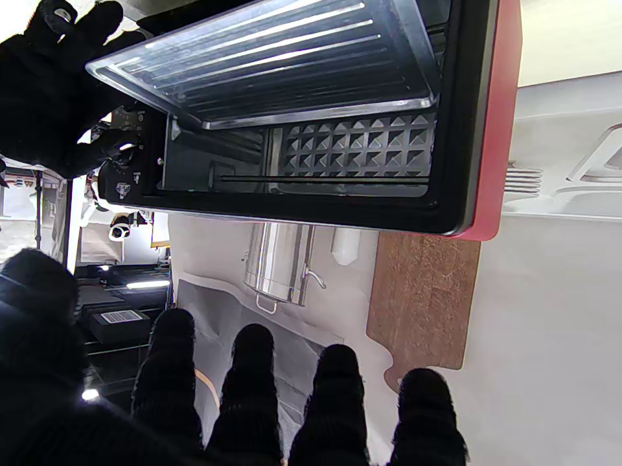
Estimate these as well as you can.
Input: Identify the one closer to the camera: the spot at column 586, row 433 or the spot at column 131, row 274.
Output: spot at column 586, row 433
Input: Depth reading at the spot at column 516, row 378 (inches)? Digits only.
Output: 18.9
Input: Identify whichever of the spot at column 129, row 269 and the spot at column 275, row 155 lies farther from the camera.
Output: spot at column 129, row 269
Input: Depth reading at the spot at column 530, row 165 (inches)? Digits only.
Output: 18.6
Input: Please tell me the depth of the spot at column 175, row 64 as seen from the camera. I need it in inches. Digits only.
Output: 9.1
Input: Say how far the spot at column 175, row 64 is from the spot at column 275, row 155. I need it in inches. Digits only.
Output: 7.8
